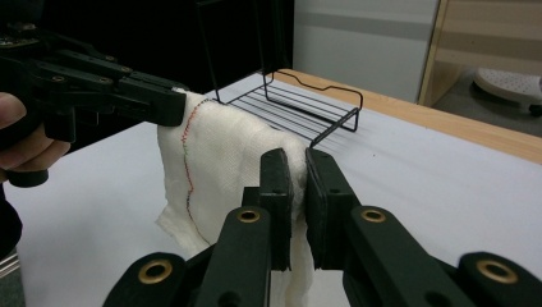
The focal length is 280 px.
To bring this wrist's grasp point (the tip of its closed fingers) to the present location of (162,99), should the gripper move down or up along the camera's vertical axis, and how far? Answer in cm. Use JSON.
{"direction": "up", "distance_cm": 4.0}

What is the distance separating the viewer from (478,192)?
0.31m

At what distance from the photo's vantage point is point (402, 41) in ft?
4.41

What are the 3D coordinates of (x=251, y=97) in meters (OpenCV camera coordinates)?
(-0.039, -0.112, 0.561)

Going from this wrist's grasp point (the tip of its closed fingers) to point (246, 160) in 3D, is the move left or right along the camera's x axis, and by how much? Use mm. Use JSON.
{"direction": "left", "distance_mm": 21}

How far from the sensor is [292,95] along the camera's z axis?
1.811ft

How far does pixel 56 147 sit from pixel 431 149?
0.41m

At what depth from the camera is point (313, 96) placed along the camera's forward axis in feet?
1.76

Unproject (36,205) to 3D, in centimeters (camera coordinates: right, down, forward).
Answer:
(-32.1, 7.1, 37.8)

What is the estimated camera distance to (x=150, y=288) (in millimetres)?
50

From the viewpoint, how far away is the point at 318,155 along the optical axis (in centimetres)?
10.2

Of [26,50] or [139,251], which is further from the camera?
[139,251]

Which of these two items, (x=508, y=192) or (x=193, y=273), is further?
(x=508, y=192)

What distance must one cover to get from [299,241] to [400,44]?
4.947 ft

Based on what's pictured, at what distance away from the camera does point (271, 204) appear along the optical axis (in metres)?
0.08

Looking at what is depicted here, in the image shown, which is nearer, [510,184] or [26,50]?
[26,50]

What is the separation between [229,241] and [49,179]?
0.49 metres

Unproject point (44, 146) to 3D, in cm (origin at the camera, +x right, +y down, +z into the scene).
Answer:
(-15.6, -0.5, 19.0)

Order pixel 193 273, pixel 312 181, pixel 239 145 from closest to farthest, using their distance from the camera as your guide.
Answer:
pixel 193 273 < pixel 312 181 < pixel 239 145

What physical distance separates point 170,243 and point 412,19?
1.42 m

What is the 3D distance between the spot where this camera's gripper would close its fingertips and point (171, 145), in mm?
106

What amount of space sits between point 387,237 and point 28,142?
222 mm

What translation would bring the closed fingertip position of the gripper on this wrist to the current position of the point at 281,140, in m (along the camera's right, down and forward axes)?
(-0.004, -0.012, 0.004)

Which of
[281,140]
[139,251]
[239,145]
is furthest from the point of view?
[139,251]

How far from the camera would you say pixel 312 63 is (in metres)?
1.80

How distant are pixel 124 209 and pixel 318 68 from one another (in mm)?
1644

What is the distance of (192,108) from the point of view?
177 mm
